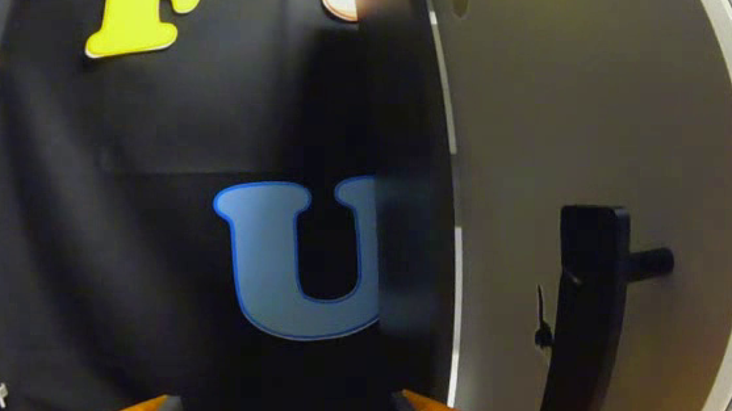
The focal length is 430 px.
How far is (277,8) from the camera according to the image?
0.677m

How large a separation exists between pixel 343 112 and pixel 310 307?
0.371 m

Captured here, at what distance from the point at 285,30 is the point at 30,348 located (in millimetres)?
803

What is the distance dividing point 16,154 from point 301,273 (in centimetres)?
56.1

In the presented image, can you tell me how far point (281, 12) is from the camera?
678mm

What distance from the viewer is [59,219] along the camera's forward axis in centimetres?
56.7

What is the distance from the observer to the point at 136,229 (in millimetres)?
612

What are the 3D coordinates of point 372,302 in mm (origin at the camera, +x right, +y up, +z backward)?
(15, -180, -672)

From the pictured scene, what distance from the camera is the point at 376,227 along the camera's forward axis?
657 millimetres

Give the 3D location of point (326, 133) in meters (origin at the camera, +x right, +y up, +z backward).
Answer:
(-0.063, 0.135, -0.679)

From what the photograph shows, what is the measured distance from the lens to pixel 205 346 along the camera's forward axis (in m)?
0.635

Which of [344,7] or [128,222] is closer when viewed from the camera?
[128,222]

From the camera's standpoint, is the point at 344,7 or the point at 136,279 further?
the point at 344,7

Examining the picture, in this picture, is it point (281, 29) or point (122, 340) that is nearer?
point (122, 340)

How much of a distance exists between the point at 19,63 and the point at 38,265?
0.437 meters

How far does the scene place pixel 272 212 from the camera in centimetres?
66.2

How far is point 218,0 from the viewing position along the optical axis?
0.654 m

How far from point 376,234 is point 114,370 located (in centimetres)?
53.2

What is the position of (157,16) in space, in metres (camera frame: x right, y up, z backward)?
(-0.362, 0.398, -0.622)

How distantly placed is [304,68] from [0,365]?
0.829 meters

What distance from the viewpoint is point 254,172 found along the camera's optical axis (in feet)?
2.163
